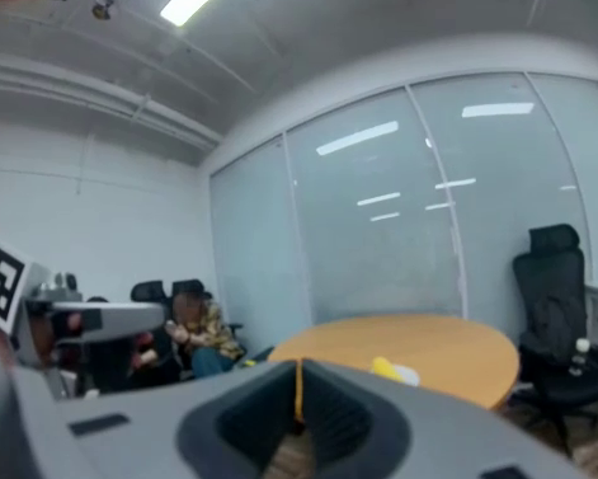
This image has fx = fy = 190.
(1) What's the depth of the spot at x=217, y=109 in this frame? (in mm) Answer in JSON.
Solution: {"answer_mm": 2327}
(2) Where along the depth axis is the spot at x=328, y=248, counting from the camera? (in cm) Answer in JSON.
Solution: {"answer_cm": 141.3}
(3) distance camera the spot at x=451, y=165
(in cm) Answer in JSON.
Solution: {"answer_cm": 103.9}
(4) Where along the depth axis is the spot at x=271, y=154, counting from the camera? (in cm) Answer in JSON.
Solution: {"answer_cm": 176.6}
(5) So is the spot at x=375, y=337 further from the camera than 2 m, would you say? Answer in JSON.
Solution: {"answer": false}
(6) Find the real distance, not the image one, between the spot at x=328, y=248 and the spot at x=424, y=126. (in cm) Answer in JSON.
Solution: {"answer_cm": 112.5}
